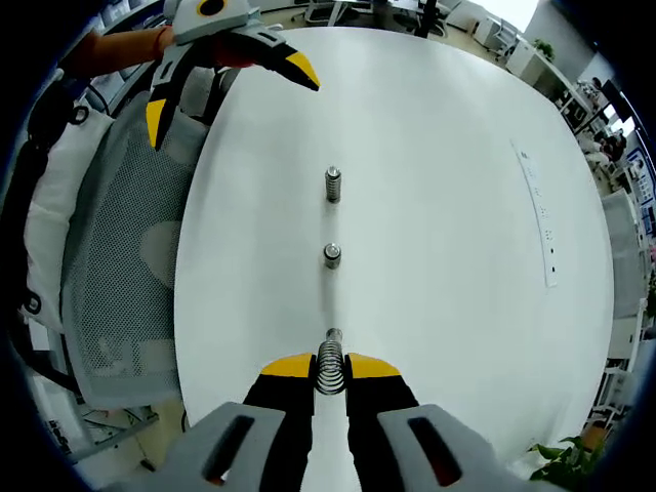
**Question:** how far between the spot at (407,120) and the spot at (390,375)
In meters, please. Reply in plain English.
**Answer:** 0.339 m

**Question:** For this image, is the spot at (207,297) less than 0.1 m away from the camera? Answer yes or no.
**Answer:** No.

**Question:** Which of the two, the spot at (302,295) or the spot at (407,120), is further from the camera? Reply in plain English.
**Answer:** It's the spot at (407,120).

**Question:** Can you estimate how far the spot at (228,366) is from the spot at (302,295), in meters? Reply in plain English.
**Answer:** That's roughly 0.130 m.

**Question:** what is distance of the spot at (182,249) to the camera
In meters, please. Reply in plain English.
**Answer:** I'd say 0.240 m.

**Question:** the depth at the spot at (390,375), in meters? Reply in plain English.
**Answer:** I'd estimate 0.078 m.

